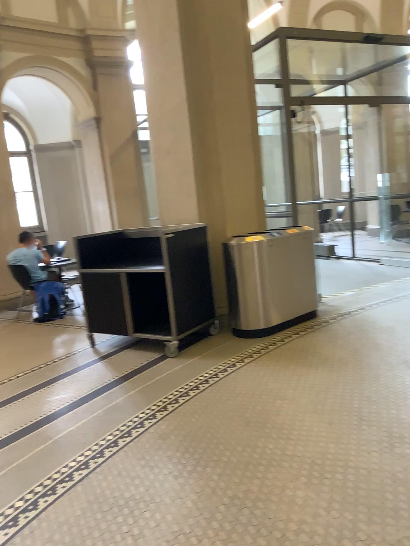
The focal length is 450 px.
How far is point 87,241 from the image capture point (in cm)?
479

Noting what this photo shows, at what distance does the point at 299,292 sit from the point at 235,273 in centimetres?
77

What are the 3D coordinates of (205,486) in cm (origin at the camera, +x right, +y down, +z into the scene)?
(0, 107, 227)

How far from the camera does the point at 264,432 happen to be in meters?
2.71

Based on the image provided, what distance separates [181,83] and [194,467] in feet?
12.5

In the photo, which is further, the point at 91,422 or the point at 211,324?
the point at 211,324

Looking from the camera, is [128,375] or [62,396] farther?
[128,375]

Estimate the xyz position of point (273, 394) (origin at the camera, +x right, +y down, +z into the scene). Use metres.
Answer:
(0.48, 0.87, 3.22)

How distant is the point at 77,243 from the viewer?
4816 mm

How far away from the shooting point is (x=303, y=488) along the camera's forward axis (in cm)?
218

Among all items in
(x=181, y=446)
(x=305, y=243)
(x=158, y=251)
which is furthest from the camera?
(x=305, y=243)

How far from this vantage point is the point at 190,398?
3295 millimetres

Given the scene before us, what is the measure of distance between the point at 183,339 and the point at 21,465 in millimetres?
2114

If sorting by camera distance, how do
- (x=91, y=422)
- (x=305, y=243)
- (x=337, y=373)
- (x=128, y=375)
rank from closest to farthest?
(x=91, y=422) < (x=337, y=373) < (x=128, y=375) < (x=305, y=243)

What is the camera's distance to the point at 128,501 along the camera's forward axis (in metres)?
2.22

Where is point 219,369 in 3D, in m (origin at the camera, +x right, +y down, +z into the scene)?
(0.12, 0.82, 3.82)

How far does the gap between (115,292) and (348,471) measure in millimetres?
3263

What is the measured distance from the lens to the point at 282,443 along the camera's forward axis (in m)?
2.58

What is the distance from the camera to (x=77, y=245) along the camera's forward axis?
482 centimetres

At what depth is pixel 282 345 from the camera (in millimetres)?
4238

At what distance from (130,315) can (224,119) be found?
2355mm

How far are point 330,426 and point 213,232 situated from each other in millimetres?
2706
